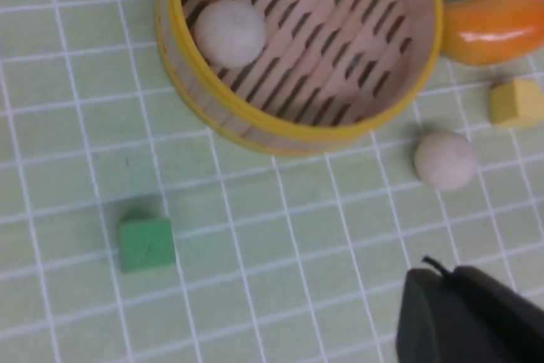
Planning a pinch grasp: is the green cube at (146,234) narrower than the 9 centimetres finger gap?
Yes.
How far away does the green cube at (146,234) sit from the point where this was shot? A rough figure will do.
16 inches.
